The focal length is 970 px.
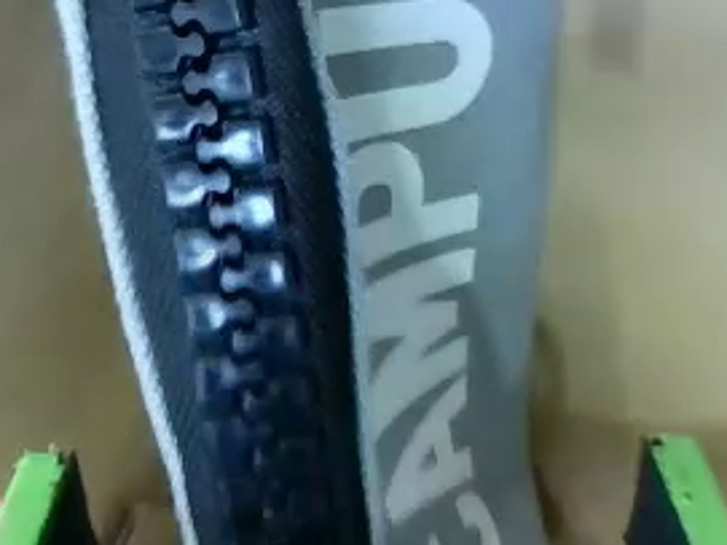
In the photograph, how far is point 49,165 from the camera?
173mm

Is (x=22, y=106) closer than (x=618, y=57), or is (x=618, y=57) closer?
(x=22, y=106)

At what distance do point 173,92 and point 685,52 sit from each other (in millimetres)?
115

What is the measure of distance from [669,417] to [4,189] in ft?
0.518

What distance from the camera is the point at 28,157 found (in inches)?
6.57

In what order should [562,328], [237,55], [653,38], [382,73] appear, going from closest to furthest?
[237,55]
[382,73]
[653,38]
[562,328]

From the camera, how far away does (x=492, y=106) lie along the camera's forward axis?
6.85 inches

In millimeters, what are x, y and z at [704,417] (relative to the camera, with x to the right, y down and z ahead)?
(81, 35, 223)

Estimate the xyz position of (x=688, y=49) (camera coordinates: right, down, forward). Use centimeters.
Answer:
(6.4, -4.3, 18.2)

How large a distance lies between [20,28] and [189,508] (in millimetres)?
86

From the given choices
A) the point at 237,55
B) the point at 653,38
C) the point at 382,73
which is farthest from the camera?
the point at 653,38

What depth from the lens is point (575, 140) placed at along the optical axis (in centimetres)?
19.8

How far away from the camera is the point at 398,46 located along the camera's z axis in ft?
0.505

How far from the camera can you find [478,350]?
19.6 centimetres

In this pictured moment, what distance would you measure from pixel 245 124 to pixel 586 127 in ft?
0.344

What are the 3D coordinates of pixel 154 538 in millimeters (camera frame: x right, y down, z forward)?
(-51, 66, 233)

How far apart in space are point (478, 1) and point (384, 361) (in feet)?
0.212

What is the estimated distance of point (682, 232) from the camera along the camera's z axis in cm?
20.2

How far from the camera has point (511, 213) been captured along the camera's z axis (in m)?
0.189

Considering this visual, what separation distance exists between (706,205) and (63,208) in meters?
0.131

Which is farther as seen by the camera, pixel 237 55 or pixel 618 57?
pixel 618 57

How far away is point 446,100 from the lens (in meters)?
0.165

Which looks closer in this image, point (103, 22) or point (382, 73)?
point (103, 22)
